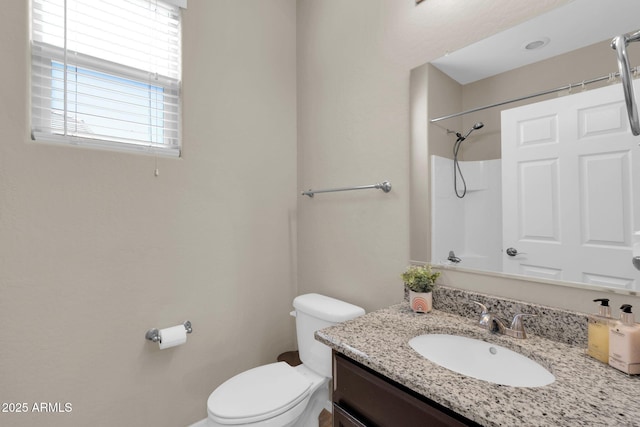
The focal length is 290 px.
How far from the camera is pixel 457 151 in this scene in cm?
115

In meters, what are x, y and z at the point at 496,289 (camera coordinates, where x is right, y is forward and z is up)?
(0.65, 1.05, -0.28)

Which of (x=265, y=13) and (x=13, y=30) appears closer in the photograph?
(x=13, y=30)

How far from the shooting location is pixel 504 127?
103 cm

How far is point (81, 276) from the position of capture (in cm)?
125

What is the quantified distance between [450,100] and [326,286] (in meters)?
1.19

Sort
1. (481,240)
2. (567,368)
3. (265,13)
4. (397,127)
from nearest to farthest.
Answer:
(567,368) < (481,240) < (397,127) < (265,13)

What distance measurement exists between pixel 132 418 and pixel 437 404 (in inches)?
57.8

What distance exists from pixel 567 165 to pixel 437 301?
66cm

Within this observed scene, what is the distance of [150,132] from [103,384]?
1210mm

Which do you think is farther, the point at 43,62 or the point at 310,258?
the point at 310,258

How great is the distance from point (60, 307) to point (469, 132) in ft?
6.02

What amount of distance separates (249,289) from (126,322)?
2.08 feet

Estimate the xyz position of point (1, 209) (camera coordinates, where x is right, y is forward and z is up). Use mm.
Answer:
(-1235, 1105, 16)

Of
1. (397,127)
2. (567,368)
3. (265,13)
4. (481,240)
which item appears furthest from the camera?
(265,13)

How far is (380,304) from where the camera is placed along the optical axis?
1.44 meters

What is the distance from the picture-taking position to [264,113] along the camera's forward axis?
1.85 metres

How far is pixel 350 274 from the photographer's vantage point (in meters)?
1.60

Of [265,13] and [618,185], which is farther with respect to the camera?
[265,13]

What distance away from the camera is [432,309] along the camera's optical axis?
1188 mm

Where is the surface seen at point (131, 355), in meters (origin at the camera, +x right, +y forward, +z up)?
(-0.90, 1.37, -0.68)

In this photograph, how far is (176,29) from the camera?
153cm

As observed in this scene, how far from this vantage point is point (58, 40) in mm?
1229
